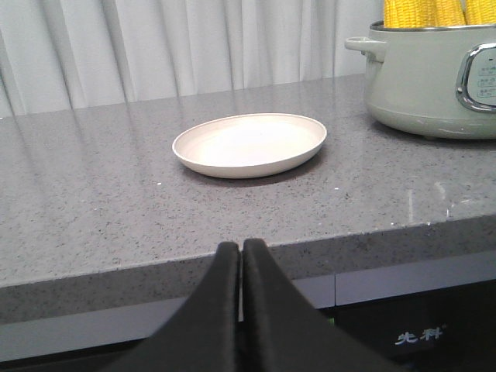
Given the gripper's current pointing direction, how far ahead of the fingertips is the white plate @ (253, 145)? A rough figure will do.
16 in
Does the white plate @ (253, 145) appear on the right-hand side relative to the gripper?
yes
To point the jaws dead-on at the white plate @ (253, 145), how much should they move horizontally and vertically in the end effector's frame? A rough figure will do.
1 in right / 4 in down
